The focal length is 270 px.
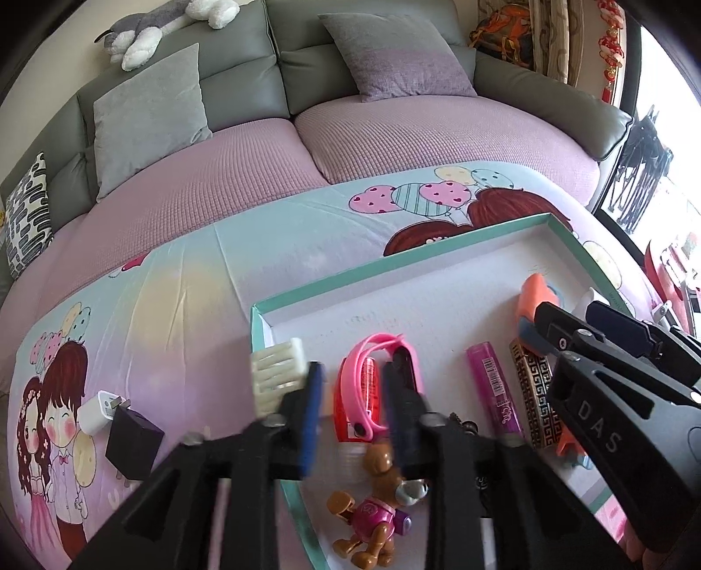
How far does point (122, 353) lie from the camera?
7.76 inches

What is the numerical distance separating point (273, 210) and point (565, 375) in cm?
30.9

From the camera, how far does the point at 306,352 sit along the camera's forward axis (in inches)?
7.26

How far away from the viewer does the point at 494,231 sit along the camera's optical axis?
201 millimetres

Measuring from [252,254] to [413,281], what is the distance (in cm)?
15.5

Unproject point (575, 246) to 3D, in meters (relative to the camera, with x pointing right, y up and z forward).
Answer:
(0.216, 0.053, 0.186)

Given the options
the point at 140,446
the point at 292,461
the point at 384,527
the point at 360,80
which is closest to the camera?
the point at 292,461

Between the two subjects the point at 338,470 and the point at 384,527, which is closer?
the point at 384,527

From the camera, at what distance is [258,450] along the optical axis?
6.2 cm

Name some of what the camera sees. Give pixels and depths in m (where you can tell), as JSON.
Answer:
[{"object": "tray", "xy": [394, 259], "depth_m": 0.192}, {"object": "red tube", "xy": [370, 395], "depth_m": 0.142}, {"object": "counter", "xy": [184, 281], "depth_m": 0.241}, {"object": "pink wristband", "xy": [386, 351]}]

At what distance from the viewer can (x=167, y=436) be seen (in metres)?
0.156

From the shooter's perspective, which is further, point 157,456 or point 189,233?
point 189,233

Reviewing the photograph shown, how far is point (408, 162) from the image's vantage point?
0.370 meters

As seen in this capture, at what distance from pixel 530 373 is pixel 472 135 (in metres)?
0.459

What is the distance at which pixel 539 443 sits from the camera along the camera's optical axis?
0.394 feet

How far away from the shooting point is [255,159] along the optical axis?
411 mm

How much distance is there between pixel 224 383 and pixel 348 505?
129mm

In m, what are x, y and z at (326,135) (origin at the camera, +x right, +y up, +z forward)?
(-0.046, 0.338, 0.473)
